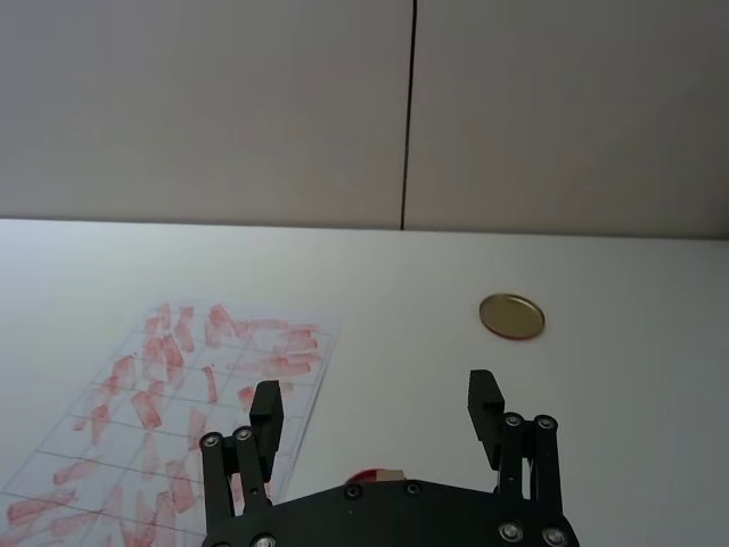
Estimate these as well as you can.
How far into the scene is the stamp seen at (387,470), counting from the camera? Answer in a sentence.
The estimated depth of the stamp seen at (387,470) from the camera is 32.8 centimeters.
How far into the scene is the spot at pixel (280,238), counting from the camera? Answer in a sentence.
The estimated depth of the spot at pixel (280,238) from the camera is 56.5 centimeters.
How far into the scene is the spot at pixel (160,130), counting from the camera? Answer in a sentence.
The estimated depth of the spot at pixel (160,130) from the camera is 52.8 centimeters.
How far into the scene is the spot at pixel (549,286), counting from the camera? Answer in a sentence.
The estimated depth of the spot at pixel (549,286) from the camera is 49.6 centimeters.
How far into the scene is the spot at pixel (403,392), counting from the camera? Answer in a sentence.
The estimated depth of the spot at pixel (403,392) from the camera is 38.3 centimeters.
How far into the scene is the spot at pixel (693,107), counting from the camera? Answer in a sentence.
The estimated depth of the spot at pixel (693,107) from the camera is 47.8 centimeters.
